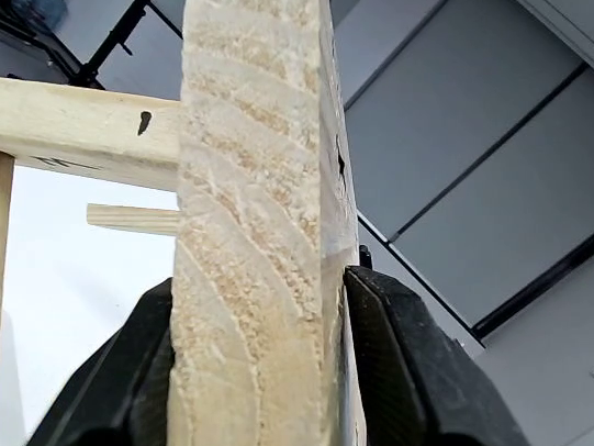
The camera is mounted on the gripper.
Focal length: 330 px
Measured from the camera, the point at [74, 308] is 36.9 cm away.
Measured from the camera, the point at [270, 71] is 6.8 cm away.
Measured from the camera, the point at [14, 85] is 9.9 cm away.
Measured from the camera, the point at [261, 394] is 5.6 cm away.
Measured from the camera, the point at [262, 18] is 7.0 cm away.
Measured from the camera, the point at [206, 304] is 6.0 cm away.
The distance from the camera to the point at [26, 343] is 30.1 cm.
